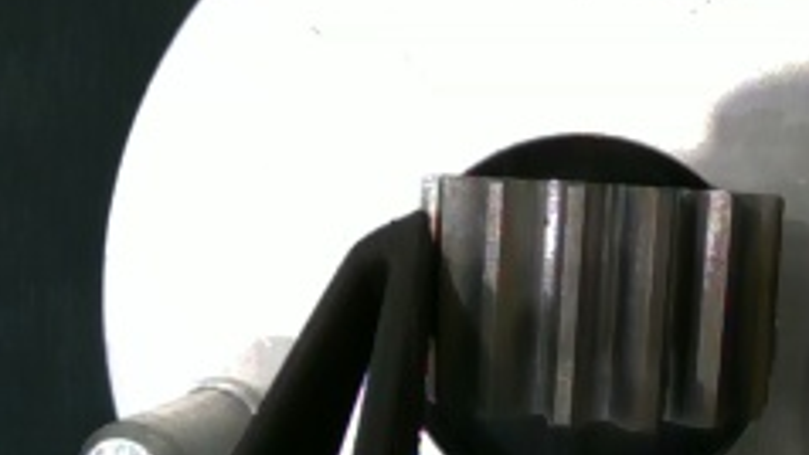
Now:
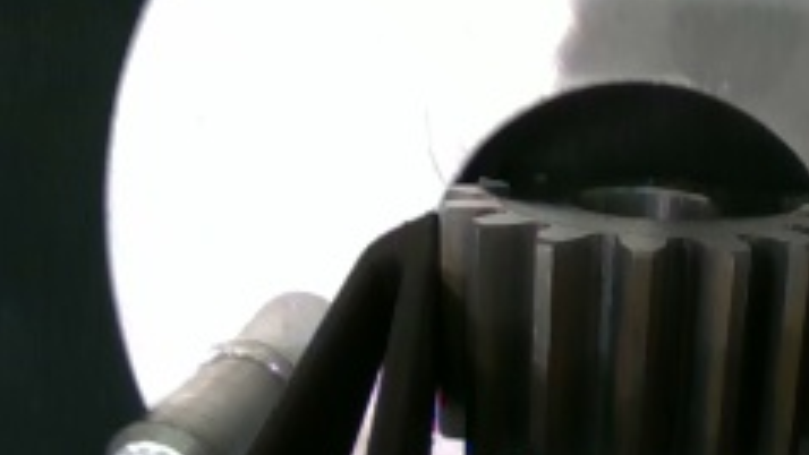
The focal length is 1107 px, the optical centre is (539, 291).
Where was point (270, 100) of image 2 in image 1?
[254, 145]
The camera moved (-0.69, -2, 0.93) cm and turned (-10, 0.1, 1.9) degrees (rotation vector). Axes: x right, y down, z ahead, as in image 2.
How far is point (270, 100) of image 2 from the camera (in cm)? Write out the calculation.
In image 1: (254, 145)
Lens distortion: small
Without the rotation = (254, 145) rotated by (10, -0.1, -1.9) degrees = (233, -48)
Shift in y = -48 - 100 = -148 px
Pixels from centre = -48 - 291 = -339 px
Depth = (focal length · move down - pixels from centre · move ahead) / shift = (1107 · (-2) - (-339) · 0.93) / (-148) = (-2214 - (-315.27)) / (-148) = -1898.73 / (-148) = 12.8 cm
